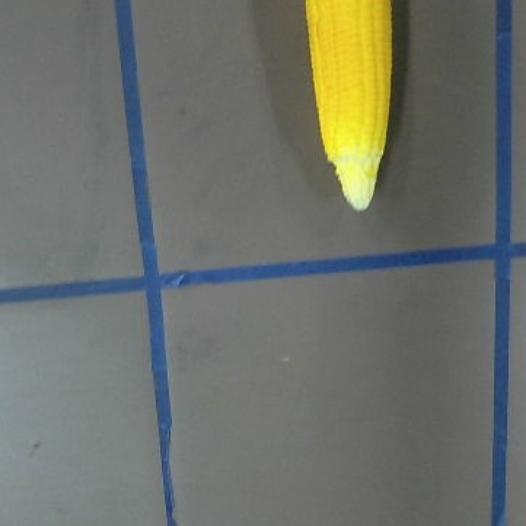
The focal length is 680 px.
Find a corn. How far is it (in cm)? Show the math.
Location: (348, 5)
Edges: (315, 87), (389, 81)
Apparent size = √((389 - 315)² + (87 - 81)²) = 74 px
Real size ≈ 4.3 cm
Distance from the camera = focal length · real size / apparent size = 680 · 4.3 / 74 = 39.5 cm
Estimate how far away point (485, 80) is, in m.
0.431
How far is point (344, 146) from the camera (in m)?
0.401
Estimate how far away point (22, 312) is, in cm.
46.2
